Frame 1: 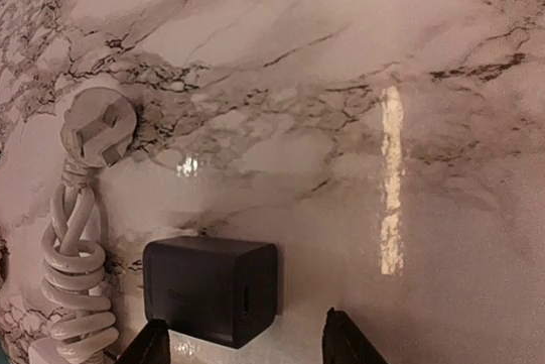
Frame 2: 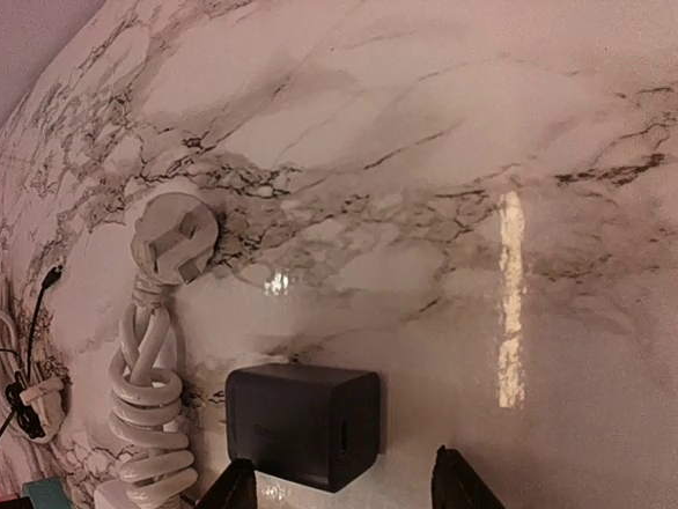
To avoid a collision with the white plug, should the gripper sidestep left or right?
right
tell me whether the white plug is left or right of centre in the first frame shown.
left
